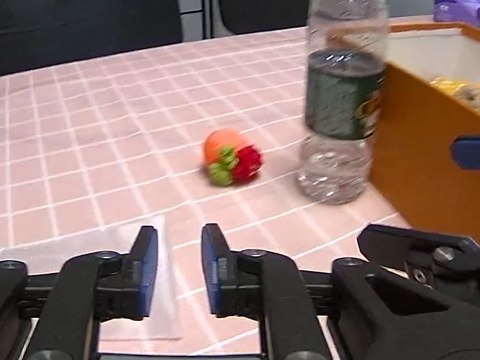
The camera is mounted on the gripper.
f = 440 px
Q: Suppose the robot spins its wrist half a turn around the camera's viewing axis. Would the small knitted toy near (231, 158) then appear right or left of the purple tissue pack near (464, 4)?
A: right
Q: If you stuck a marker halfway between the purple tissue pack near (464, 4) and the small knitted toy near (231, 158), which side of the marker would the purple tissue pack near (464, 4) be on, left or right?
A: right
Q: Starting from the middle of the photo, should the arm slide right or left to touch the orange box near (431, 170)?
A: right
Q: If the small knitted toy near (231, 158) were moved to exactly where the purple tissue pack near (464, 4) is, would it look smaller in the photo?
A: yes
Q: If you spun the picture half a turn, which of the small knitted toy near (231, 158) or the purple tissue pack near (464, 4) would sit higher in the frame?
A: the small knitted toy
